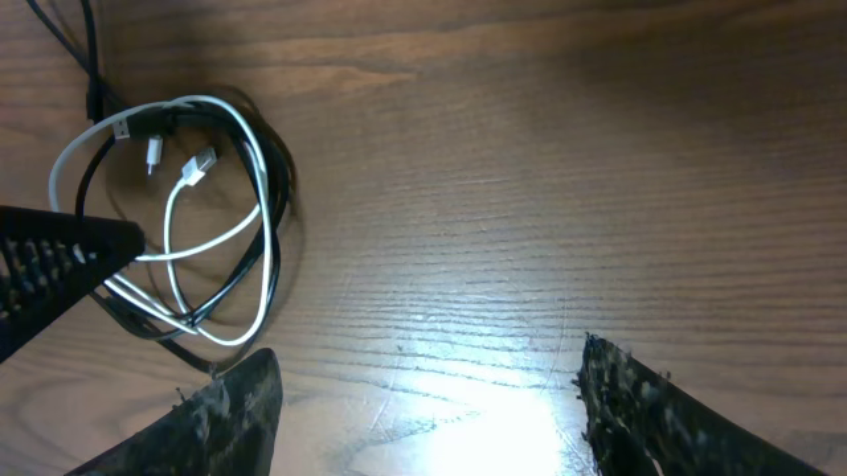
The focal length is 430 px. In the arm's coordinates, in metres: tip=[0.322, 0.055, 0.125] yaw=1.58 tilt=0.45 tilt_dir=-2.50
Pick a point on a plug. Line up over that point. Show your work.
Plug: at (201, 163)
Going straight down, the gripper lands at: (492, 287)
Gap right in the image ≈ -0.177 m
Gap up in the image ≈ 0.068 m
Image right, in the arm's axes = (cos(yaw), sin(yaw)) = (cos(1.58), sin(1.58)) = (-0.009, 1.000)
Image up, in the arm's axes = (-sin(yaw), cos(yaw)) = (-1.000, -0.009)
Move = gap right × image right + gap up × image up = -0.177 × (-0.009, 1.000) + 0.068 × (-1.000, -0.009) = (-0.066, -0.178) m
Target = tip + move = (0.322, 0.055) + (-0.066, -0.178) = (0.256, -0.123) m
Length of the move = √((-0.066)² + (-0.178)²) = 0.190 m
Lined up to begin with (within 0.02 m)? 0.190 ≥ 0.02, so no
